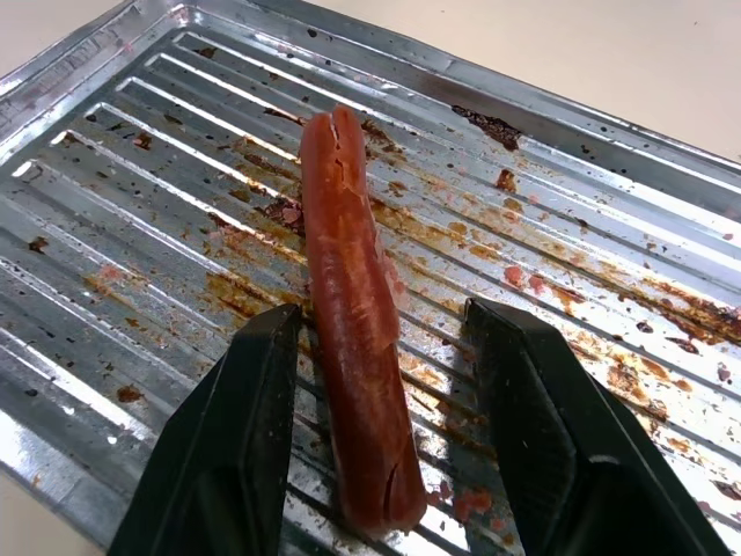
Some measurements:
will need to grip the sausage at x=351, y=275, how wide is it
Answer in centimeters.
It measures about 1.6 centimeters.

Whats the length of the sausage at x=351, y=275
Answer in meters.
0.092 meters or so.

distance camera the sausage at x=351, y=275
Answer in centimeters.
Estimated at 9.4 centimeters.

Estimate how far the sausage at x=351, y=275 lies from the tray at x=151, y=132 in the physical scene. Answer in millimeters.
Estimated: 82 millimeters.

